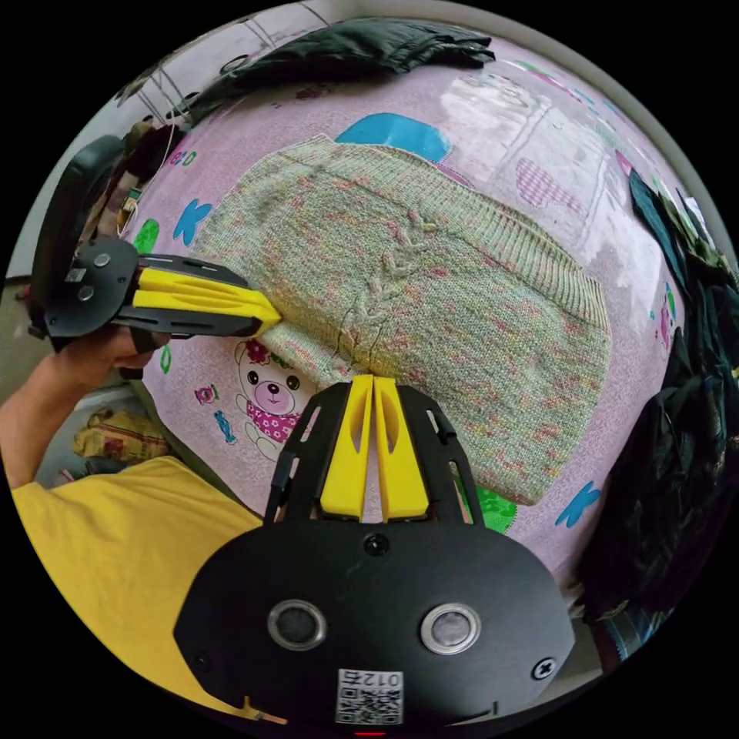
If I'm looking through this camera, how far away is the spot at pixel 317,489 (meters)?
0.063
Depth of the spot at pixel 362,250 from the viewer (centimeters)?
15.1
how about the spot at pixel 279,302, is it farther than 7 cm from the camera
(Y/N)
Y
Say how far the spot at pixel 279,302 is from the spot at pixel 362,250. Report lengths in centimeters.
8.0
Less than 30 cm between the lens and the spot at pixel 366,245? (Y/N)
Y
